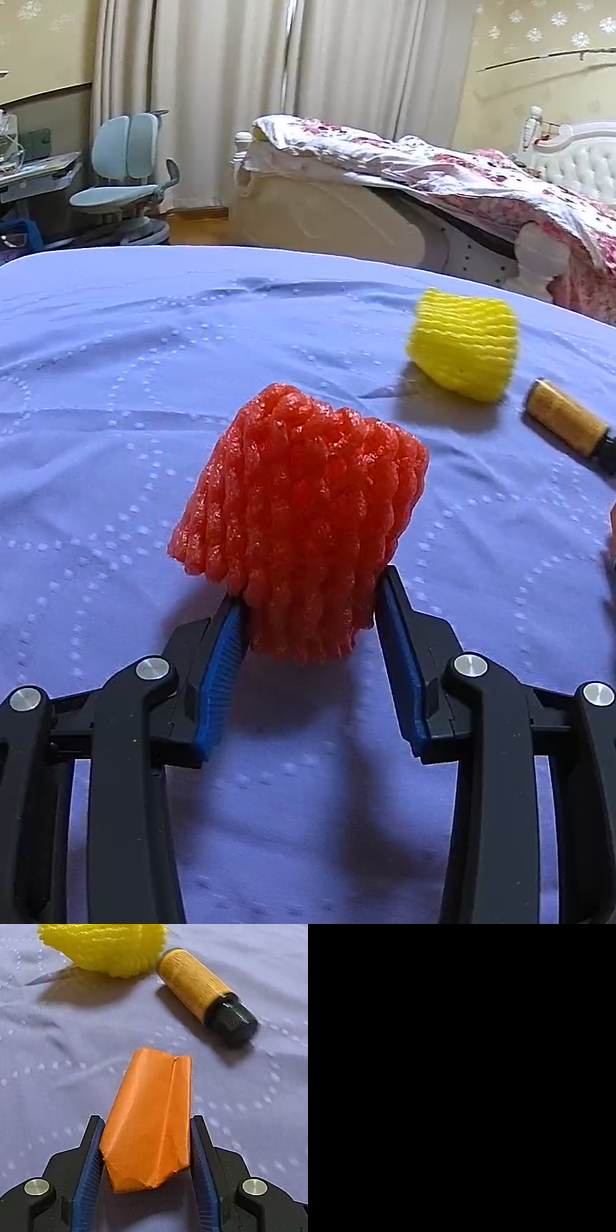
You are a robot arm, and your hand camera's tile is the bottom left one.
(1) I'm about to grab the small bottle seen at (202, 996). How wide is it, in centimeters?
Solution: around 2.3 cm
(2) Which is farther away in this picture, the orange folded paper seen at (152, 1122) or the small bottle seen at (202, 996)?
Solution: the small bottle
